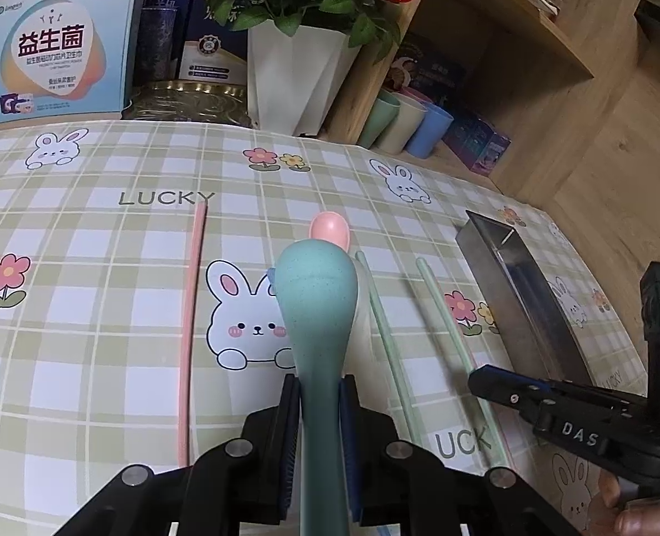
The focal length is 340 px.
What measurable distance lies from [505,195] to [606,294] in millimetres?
312

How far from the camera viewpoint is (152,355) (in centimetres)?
19.0

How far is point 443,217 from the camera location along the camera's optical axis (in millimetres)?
447

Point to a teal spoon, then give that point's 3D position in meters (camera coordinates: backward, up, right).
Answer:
(318, 316), at (-0.128, -0.018, -0.004)

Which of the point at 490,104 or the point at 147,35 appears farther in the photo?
the point at 490,104

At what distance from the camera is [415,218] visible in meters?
0.418

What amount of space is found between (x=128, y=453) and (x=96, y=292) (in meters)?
0.117

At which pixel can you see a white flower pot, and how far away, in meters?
(293, 71), 0.408 meters

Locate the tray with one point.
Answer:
(515, 282)

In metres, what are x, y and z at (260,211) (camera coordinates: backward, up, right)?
(-0.321, 0.055, -0.066)

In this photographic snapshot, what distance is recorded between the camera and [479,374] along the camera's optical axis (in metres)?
0.205

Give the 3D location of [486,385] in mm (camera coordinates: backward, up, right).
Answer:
(-197, -75, 103)

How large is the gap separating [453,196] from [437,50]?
1.397 feet

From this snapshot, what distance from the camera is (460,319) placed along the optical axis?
31.6 cm

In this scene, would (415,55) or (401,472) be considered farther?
(415,55)

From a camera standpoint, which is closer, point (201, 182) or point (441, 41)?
point (201, 182)

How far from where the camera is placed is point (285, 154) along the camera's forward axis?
41.7cm

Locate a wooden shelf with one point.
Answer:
(507,22)

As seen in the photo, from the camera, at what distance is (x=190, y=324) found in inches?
8.47

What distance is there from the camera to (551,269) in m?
0.492

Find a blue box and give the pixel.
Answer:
(59,49)

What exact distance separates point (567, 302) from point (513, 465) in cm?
33.4
